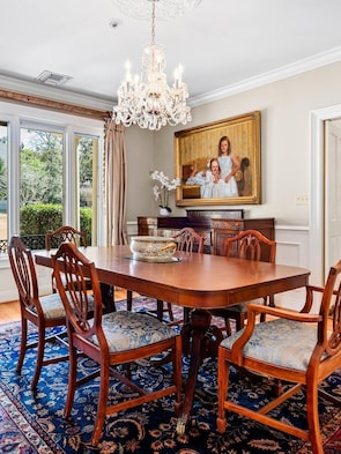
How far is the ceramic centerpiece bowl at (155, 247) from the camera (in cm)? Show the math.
Endpoints: (129, 248), (176, 248)
True size: about 32.0 cm
Size in the image = 176 - 129 = 47 px
Focal length: about 370 px
Depth = focal length * true size / size in the image = 370 * 32.0 / 47 = 251.9 cm
